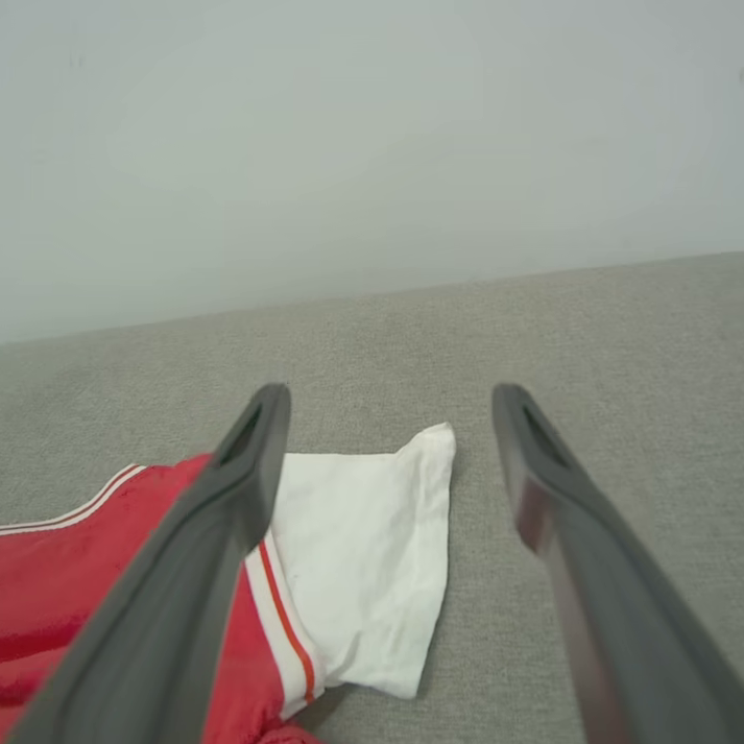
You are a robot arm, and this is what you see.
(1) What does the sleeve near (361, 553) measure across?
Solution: about 3.5 inches
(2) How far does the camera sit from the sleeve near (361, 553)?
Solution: about 10.0 inches
